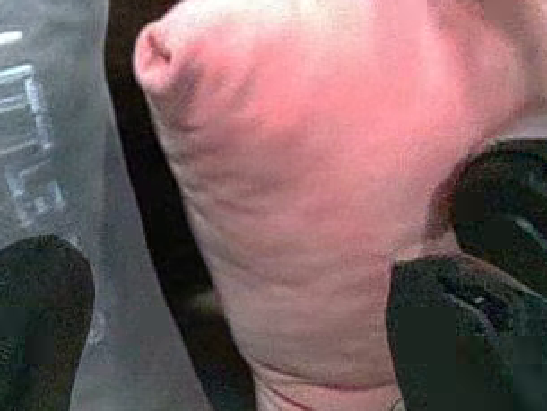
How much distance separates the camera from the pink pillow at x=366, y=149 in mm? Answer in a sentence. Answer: The z-distance from the camera to the pink pillow at x=366, y=149 is 360 mm.
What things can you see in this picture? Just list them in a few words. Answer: Pink cushion-like object, grey sheet with pale markings, black gripper fingers
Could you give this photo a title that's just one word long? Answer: Softness
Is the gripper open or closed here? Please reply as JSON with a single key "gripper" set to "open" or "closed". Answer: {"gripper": "open"}
